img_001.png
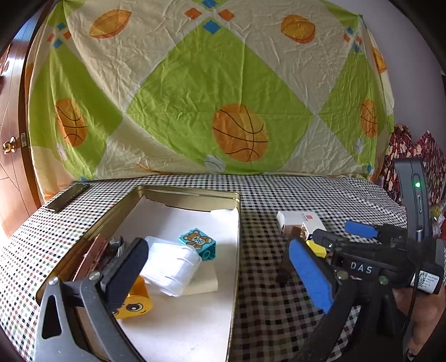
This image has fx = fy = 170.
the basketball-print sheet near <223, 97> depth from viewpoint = 38 cm
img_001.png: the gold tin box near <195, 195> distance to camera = 31 cm
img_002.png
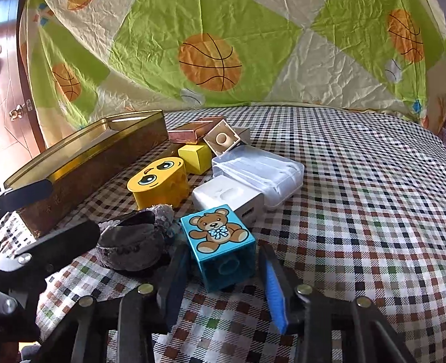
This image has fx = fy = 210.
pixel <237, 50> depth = 41 cm
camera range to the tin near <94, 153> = 22 cm
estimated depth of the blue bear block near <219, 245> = 10 cm
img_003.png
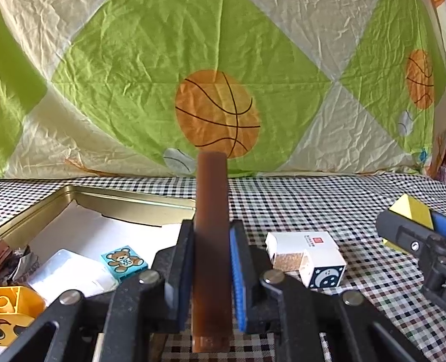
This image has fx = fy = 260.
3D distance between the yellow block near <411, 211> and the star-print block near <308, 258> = 13 cm
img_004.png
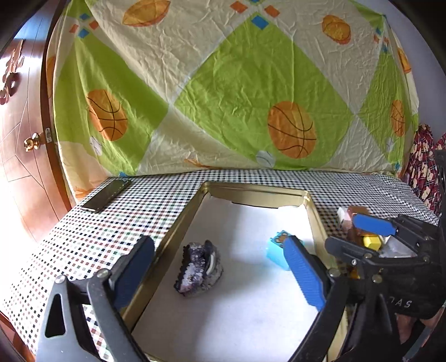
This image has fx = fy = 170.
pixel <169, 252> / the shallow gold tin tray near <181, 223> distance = 5 cm
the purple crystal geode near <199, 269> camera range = 16 cm
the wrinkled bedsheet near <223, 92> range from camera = 36 cm
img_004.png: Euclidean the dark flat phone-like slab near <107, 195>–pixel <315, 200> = 50 cm
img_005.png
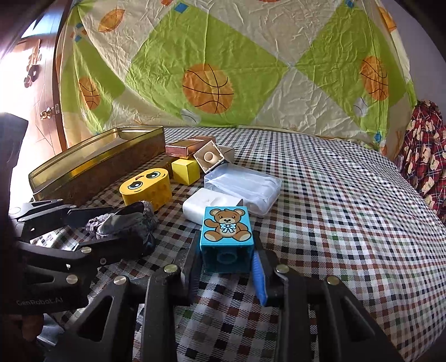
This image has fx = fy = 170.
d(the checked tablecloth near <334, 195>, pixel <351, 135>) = 37 cm
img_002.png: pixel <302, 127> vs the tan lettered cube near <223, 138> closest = the tan lettered cube near <223, 138>
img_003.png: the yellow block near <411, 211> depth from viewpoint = 13 cm
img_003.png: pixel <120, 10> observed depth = 33 cm
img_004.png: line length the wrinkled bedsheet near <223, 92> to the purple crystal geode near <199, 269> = 37 cm
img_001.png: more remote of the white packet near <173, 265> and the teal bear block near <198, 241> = the teal bear block
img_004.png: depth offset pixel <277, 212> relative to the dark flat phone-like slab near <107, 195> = -7 cm
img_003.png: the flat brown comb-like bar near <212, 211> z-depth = 12 cm
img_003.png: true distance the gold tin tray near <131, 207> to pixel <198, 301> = 25 cm
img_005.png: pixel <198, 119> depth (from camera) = 50 cm
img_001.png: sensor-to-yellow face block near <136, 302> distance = 12 cm
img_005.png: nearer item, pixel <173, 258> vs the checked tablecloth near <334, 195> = pixel <173, 258>
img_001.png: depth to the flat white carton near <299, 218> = 27 cm
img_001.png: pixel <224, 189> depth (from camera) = 42 cm
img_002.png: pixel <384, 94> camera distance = 37 cm
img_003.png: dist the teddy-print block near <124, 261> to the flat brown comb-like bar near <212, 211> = 13 cm
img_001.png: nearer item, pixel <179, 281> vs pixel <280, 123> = pixel <179, 281>
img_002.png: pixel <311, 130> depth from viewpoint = 33 cm
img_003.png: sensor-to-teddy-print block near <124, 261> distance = 21 cm
